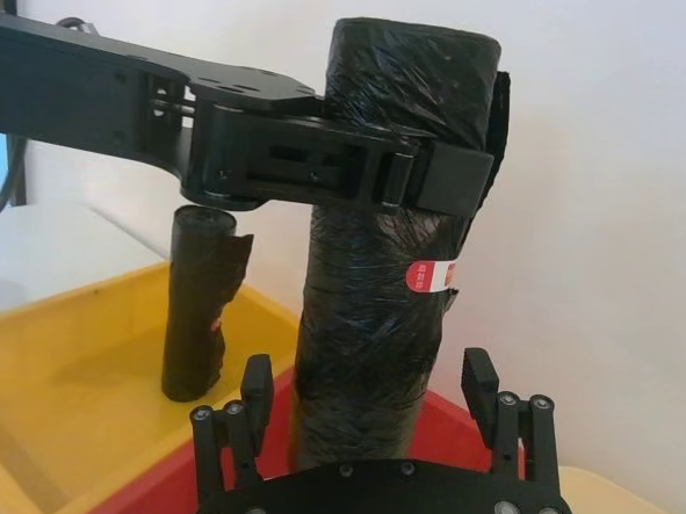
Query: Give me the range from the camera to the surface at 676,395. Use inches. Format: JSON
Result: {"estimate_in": 12.3}
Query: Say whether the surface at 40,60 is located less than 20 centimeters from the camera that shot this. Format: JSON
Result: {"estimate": true}
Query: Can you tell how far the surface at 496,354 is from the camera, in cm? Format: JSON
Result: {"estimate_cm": 39.0}
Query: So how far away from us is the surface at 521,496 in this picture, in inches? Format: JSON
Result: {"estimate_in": 4.1}
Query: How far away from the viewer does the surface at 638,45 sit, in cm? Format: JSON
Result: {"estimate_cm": 28.4}
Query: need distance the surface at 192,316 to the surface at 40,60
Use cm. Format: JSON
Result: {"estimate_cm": 25.4}
